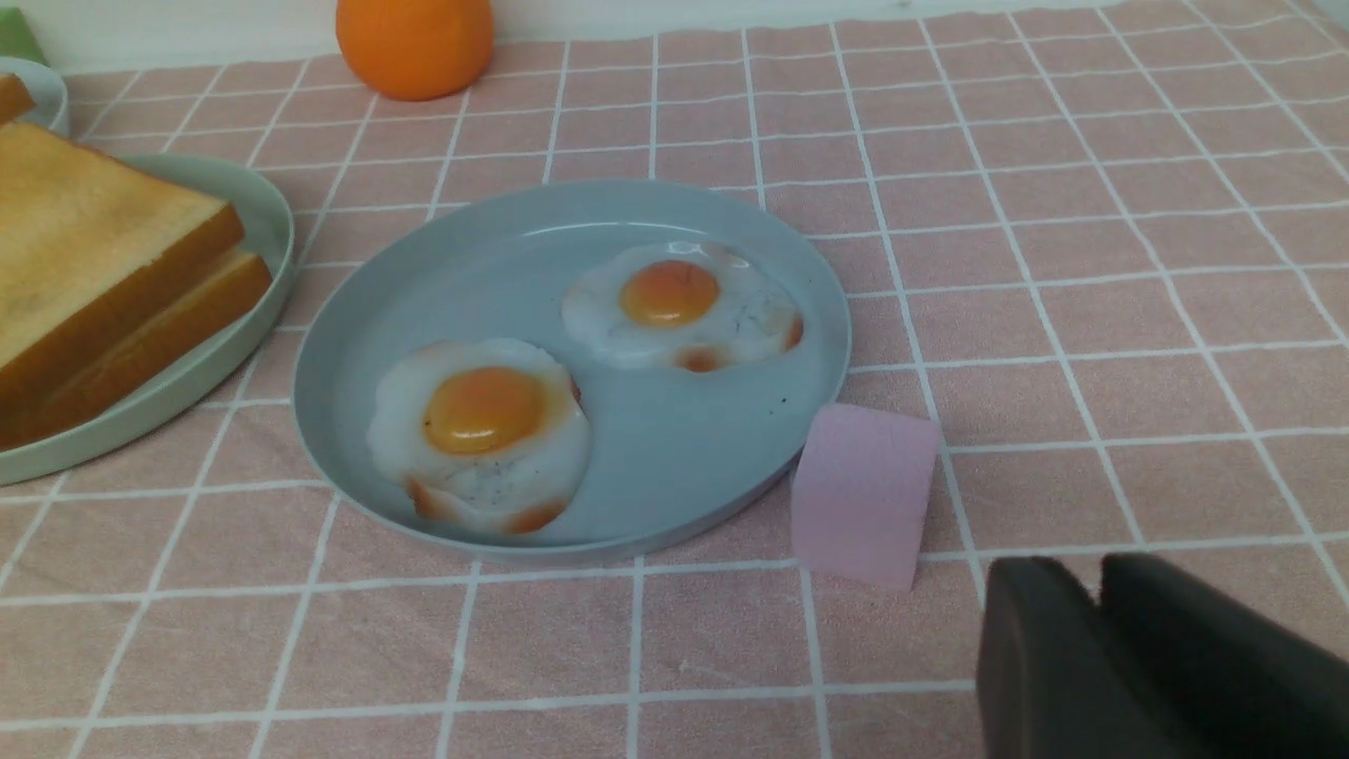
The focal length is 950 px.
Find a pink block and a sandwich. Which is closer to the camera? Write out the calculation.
Pink block: at (863, 489), depth ≈ 24.9 cm
Sandwich: at (95, 275), depth ≈ 32.1 cm
Depths: 24.9 < 32.1
Closer to the camera: pink block
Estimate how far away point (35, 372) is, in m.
0.30
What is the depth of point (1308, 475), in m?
0.28
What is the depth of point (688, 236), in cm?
37.6
